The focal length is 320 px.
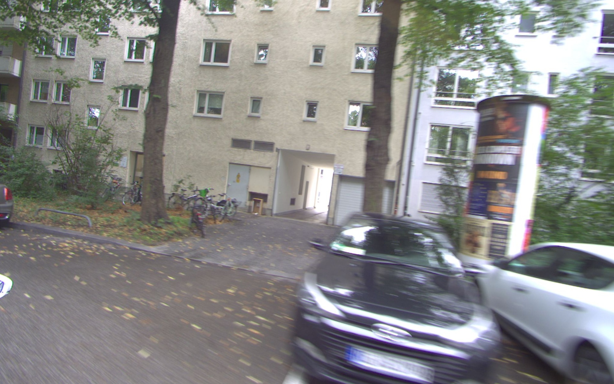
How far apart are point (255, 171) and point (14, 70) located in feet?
56.8

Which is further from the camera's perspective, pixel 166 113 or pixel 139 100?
pixel 139 100

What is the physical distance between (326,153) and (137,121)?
11.4 metres

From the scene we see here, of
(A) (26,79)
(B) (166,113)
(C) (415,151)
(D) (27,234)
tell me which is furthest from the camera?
(A) (26,79)

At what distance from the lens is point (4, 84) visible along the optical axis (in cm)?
2094

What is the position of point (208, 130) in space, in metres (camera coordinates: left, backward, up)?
(5.52, -17.49, 3.72)

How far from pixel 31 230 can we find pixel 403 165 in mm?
13787

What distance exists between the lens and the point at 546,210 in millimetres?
9141

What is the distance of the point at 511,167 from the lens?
6752 mm

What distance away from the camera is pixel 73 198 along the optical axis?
1215 centimetres

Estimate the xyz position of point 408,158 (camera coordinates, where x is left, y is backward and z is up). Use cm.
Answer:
(-484, -1525, 196)

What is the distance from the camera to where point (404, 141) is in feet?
50.0

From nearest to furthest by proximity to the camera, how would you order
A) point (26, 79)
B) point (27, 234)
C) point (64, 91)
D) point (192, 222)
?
point (27, 234) < point (192, 222) < point (26, 79) < point (64, 91)

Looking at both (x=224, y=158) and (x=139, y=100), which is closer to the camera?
(x=224, y=158)

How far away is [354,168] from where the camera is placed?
15782 mm

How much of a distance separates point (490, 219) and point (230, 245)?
6246 millimetres

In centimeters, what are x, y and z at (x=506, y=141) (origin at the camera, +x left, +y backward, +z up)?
(-424, -678, 122)

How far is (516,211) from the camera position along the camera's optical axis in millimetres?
6726

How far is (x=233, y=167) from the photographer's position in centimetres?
1725

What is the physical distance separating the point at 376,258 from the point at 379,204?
2957 mm

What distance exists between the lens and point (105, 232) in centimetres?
764

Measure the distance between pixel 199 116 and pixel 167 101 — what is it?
30.1 ft
